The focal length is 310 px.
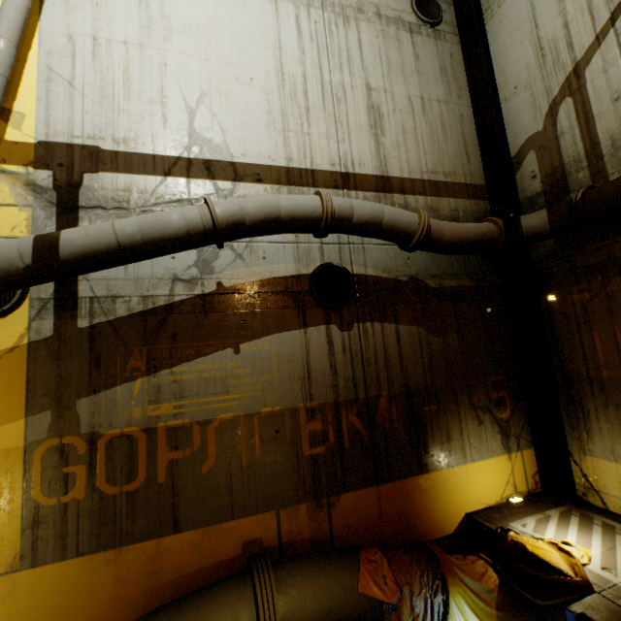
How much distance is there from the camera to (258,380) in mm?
4723

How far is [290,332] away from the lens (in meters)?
4.98

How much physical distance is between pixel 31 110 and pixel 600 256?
29.1ft

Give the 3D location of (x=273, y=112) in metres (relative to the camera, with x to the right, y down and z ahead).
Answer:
(-0.67, -3.53, 5.53)

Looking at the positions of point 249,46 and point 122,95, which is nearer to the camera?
point 122,95

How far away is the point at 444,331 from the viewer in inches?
230

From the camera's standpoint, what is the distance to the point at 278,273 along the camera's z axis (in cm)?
509

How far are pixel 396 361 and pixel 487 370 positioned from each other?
1992mm

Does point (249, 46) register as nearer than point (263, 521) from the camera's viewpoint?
No

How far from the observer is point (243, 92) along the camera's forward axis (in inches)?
213

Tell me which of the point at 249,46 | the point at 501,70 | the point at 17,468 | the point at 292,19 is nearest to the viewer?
the point at 17,468

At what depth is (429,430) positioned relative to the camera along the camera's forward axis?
5414 millimetres

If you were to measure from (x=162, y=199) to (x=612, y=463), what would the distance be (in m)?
8.23

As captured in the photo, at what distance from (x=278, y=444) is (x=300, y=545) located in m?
1.45

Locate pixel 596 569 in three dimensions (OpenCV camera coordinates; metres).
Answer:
(3.53, 3.19, 3.84)

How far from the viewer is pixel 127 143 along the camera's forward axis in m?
4.73

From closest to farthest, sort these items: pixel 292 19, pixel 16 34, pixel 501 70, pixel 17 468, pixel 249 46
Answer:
1. pixel 17 468
2. pixel 16 34
3. pixel 249 46
4. pixel 292 19
5. pixel 501 70

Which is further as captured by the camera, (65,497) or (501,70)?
(501,70)

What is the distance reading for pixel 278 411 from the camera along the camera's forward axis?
4734 mm

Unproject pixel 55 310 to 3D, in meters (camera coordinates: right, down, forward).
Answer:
(-3.38, -0.01, 4.12)

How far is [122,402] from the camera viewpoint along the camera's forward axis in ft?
13.7

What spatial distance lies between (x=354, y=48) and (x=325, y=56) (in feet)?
2.47

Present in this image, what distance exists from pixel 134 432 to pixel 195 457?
34.6 inches
